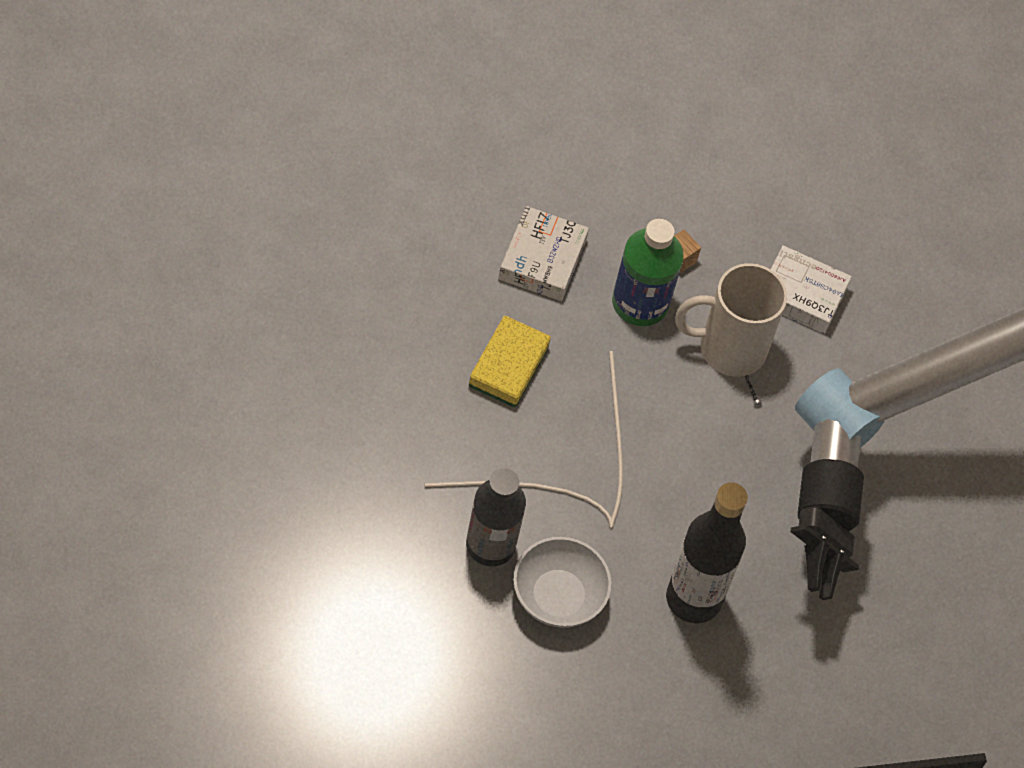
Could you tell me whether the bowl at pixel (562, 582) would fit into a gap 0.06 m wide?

nope

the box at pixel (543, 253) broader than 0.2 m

nope

